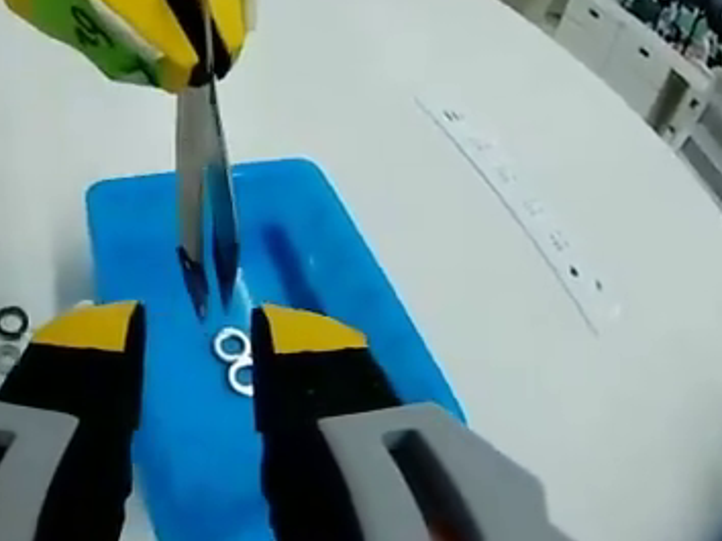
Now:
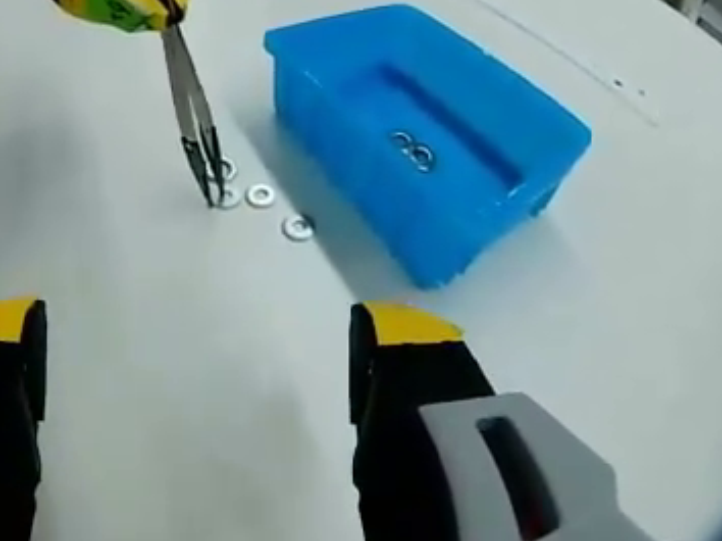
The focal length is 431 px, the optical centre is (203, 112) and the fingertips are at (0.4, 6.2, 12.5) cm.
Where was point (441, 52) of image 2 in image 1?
[328, 232]
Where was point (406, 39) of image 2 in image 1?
[297, 206]
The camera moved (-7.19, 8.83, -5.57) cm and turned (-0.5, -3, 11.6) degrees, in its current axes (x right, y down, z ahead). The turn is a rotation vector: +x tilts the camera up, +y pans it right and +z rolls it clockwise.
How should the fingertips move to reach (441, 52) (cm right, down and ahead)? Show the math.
In image 1: (328, 232)
Lens distortion: too large to triangulate
Depth ~ 25.6 cm
Right of the camera ~ 16.0 cm
Down from the camera ~ -4.1 cm
From the fingertips = (right, down, depth) - fingertips = (16.0, -4.1, 25.6) - (0.4, 6.2, 12.5) = (15.6, -10.3, 13.1) cm
Between the fingers? no
